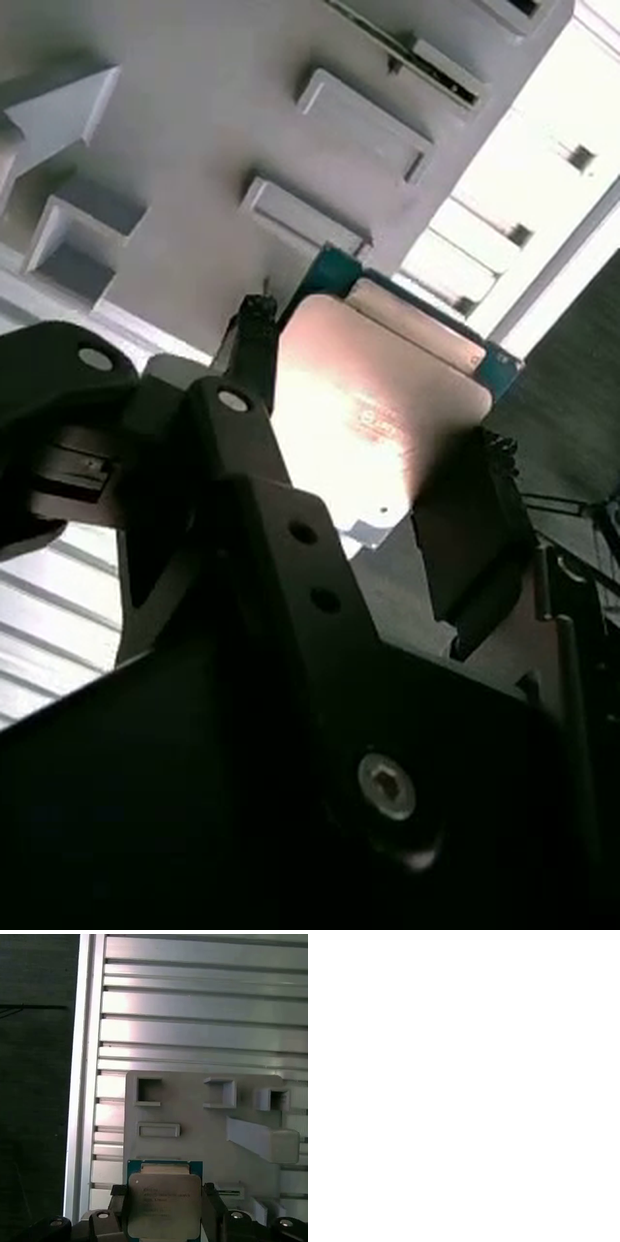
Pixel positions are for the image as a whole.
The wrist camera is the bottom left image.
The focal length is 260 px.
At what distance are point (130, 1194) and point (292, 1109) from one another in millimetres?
307

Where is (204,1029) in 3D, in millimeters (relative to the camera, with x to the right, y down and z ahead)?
(71, -83, 375)

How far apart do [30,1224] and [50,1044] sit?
0.833m

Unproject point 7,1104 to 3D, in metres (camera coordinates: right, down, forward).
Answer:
(-0.683, 0.077, 1.199)

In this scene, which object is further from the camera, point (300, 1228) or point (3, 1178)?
point (3, 1178)

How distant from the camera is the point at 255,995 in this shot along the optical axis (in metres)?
0.379

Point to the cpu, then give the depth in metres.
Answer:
(165, 1209), 0.151 metres

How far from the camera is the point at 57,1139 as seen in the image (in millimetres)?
1195

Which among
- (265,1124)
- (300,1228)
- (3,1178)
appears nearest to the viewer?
(300,1228)

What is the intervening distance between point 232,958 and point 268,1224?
364 millimetres

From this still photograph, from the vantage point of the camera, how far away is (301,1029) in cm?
38.0

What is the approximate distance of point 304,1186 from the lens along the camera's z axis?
37.0 cm

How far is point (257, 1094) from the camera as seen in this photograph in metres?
0.356

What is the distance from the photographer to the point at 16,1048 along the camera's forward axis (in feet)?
3.994

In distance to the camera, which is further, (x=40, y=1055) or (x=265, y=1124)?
(x=40, y=1055)

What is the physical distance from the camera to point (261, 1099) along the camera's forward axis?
345 millimetres

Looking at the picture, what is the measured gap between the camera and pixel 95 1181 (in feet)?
1.197

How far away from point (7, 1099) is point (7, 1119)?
9.5 cm
